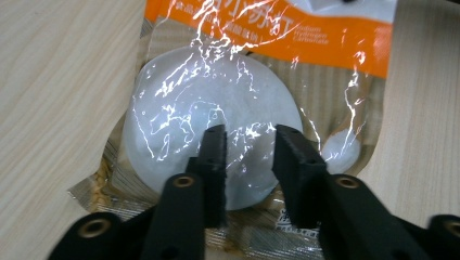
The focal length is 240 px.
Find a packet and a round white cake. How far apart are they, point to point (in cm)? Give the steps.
Packet: pixel (280, 61), depth ≈ 14.4 cm
Round white cake: pixel (205, 88), depth ≈ 11.1 cm
Difference across the image ≈ 4.8 cm
Depth difference = 14.4 − 11.1 = 3.3 cm
Total distance = √(difference across the image² + depth difference²) = √(4.8² + 3.3²) = 5.8 cm
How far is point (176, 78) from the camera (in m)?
0.108
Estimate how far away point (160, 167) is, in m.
0.098
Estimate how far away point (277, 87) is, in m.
0.134
